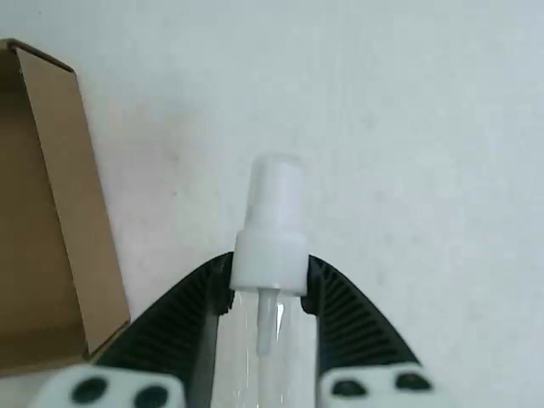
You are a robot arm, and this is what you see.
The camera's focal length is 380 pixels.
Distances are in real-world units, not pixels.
distance from the spot at pixel [50, 201] to the spot at pixel [505, 86] is roughly 271 millimetres
Looking through the camera, the spot at pixel [183, 311] is about 98 millimetres away.
From the viewpoint of this photo, the spot at pixel [358, 376] is 76 millimetres away.
